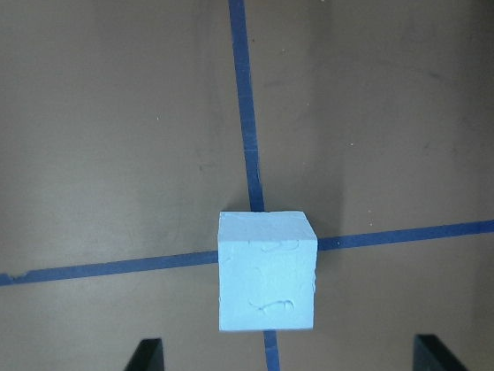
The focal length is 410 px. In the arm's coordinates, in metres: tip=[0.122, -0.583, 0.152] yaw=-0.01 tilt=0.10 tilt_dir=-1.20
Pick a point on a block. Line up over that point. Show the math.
Block: pixel (266, 248)
Where the gripper would land: (270, 267)
Error right in the picture ≈ -0.003 m
Error up in the picture ≈ 0.012 m
Picture right, in the arm's axes = (cos(yaw), sin(yaw)) = (cos(-0.01), sin(-0.01)) = (1.000, -0.010)
Picture up, in the arm's axes = (-sin(yaw), cos(yaw)) = (0.010, 1.000)
Move = error right * picture right + error up * picture up = -0.003 * (1.000, -0.010) + 0.012 * (0.010, 1.000) = (-0.003, 0.012) m
New position = tip + move = (0.122, -0.583) + (-0.003, 0.012) = (0.119, -0.571) m
Length of the move = sqrt((-0.003)^2 + 0.012^2) = 0.012 m
Lined up already (within 0.02 m)? 0.012 < 0.02, so yes
